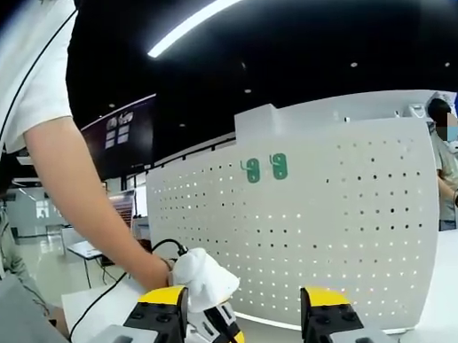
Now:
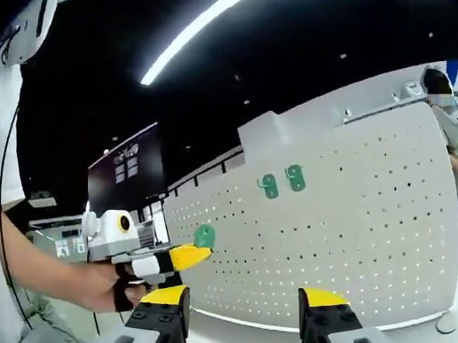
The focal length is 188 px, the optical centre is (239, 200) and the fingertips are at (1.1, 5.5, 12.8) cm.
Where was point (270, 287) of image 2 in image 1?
[237, 271]
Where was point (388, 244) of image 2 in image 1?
[361, 247]
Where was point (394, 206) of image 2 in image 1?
[373, 211]
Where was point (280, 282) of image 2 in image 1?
[248, 267]
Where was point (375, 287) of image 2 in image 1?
[341, 289]
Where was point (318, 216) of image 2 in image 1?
[296, 208]
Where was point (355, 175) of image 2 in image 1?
[339, 173]
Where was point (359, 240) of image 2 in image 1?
[333, 239]
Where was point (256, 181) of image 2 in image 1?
[239, 162]
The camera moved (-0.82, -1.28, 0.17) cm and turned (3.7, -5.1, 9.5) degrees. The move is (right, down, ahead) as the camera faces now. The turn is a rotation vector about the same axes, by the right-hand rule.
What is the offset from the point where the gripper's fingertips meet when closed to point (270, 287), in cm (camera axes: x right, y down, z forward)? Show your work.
Same point in image 1: (237, 271)
Lens distortion: small
Corrected for the turn = (237, 271) rotated by (-3.7, 5.1, -9.5) degrees = (267, 284)
Disparity in x = 267 - 270 = -3 px, too small to triangulate
Estimated depth ≈ 35.5 cm
Right of the camera ≈ 6.3 cm
Down from the camera ≈ 18.0 cm
Offset = (right, down, depth) - fingertips = (6.3, 18.0, 35.5) - (1.1, 5.5, 12.8) = (5.2, 12.5, 22.7) cm
Would closing now pinch that exact spot? no
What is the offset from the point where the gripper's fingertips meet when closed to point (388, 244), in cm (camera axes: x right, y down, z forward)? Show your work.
Same point in image 1: (361, 247)
Lens distortion: too large to triangulate
Estimated depth ≈ 21.6 cm
Right of the camera ≈ 22.8 cm
Down from the camera ≈ 6.7 cm
Offset = (right, down, depth) - fingertips = (22.8, 6.7, 21.6) - (1.1, 5.5, 12.8) = (21.7, 1.2, 8.8) cm
Would closing now pinch that exact spot? no
